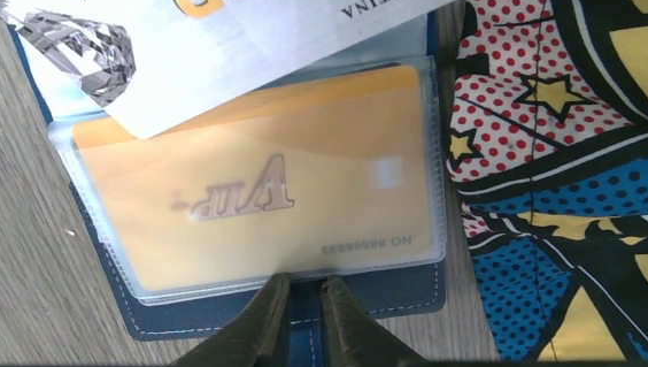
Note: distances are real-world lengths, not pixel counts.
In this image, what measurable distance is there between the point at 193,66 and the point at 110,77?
0.76 inches

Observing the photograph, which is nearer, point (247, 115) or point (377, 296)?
point (247, 115)

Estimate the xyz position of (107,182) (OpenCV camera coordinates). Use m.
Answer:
(-0.058, 0.000, 0.131)

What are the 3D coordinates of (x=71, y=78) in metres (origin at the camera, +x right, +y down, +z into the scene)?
(-0.058, -0.024, 0.115)

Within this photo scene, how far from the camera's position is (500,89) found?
11.4 centimetres

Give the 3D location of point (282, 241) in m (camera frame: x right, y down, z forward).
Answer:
(-0.012, 0.016, 0.139)

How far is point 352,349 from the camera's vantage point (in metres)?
0.084

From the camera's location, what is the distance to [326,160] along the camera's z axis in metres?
0.127

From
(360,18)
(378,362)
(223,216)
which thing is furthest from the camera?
(223,216)

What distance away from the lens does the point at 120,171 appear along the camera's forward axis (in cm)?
13.0

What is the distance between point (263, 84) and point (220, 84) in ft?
0.033

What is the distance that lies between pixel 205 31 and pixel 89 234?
0.077 metres

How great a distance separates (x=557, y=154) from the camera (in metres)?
0.107

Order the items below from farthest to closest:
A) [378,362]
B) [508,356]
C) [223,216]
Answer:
[508,356], [223,216], [378,362]

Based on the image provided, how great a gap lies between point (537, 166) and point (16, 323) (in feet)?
0.559

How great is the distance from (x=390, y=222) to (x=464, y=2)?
5.7cm

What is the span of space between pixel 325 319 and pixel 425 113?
0.180 ft

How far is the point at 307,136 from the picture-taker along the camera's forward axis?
0.124m

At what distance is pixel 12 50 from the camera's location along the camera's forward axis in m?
0.130

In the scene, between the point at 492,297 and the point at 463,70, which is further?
the point at 492,297

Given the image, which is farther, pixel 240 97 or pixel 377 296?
pixel 377 296

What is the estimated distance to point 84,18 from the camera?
106 mm

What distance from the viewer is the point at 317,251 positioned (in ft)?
0.460
